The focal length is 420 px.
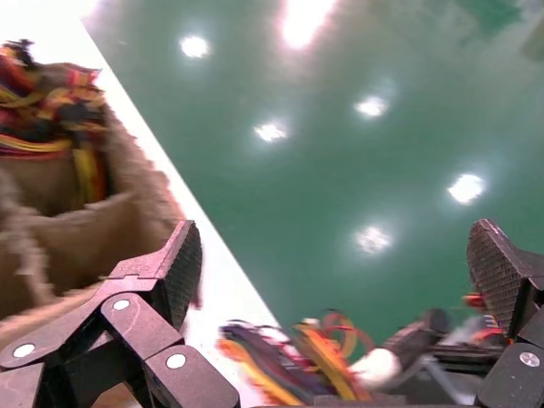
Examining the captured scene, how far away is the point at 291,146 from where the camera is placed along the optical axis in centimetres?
196.2

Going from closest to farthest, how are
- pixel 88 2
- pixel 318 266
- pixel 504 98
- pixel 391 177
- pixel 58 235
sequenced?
pixel 58 235 < pixel 318 266 < pixel 391 177 < pixel 88 2 < pixel 504 98

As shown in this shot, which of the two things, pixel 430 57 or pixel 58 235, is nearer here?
pixel 58 235

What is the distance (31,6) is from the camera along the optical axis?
91.4 centimetres

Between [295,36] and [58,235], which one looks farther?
[295,36]

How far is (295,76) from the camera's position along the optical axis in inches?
92.55

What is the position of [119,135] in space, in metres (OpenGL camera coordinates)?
(-0.133, 0.060, -0.379)

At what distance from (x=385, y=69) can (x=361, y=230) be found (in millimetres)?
1403

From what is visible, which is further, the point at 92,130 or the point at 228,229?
the point at 228,229

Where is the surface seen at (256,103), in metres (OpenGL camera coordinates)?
(-0.072, 0.502, -2.104)

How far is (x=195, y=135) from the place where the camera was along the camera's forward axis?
6.088ft

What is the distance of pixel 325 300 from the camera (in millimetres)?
1472

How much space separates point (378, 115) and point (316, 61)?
1.744ft

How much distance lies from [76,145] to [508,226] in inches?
81.18

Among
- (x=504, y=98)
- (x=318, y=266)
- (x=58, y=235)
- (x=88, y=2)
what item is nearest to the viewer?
(x=58, y=235)

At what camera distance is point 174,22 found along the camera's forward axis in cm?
240.0

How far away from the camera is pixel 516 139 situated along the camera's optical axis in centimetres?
251.0

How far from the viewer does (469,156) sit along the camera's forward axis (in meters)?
2.260

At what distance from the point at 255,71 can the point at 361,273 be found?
50.48 inches

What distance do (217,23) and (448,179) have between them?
1599mm

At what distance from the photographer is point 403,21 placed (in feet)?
10.599

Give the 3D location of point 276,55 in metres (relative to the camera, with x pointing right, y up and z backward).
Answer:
(0.033, 0.865, -2.444)

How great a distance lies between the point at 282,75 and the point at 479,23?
95.68 inches
